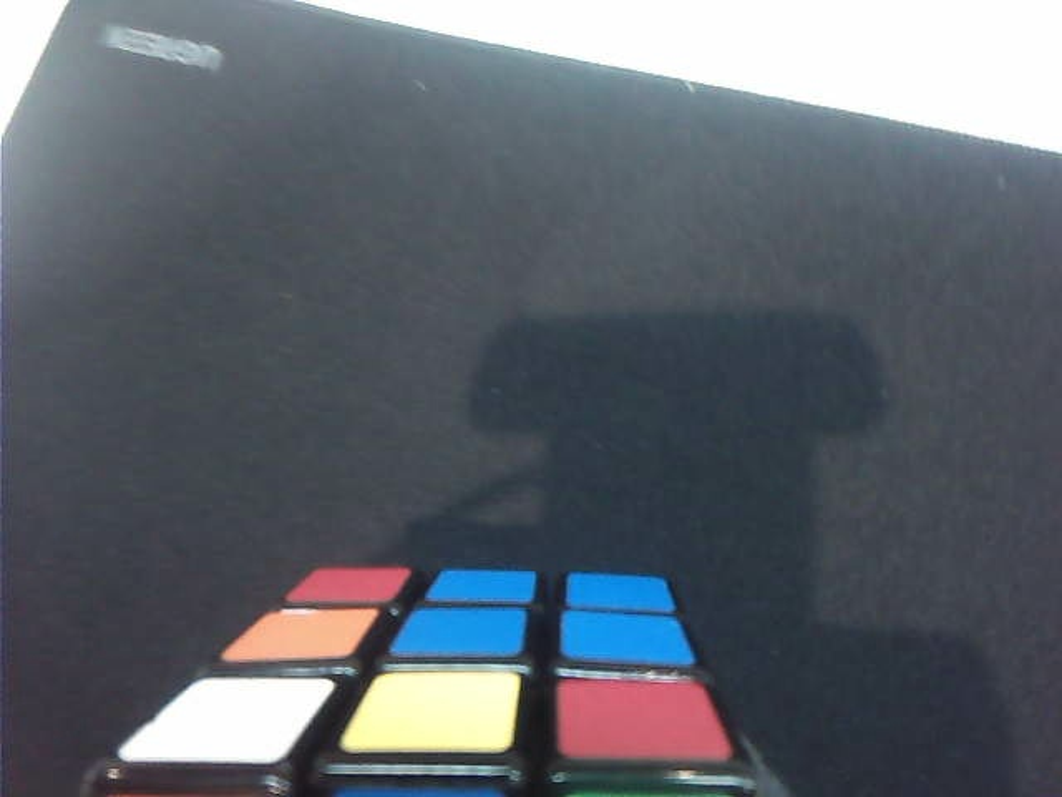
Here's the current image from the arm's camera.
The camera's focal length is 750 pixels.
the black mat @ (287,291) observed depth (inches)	7.2
